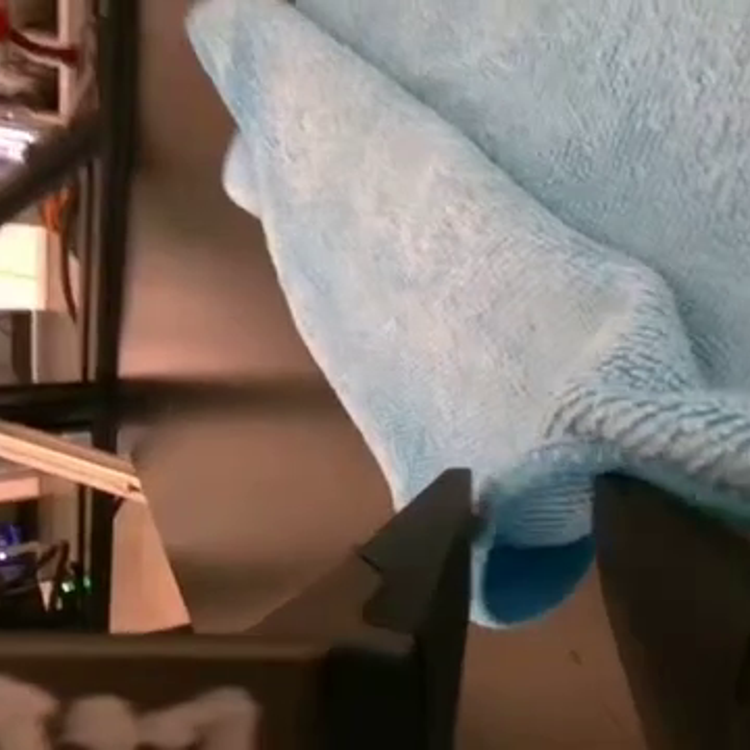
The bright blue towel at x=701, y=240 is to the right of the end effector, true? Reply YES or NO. YES
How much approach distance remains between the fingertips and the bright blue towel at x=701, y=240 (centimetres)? 2.0 cm
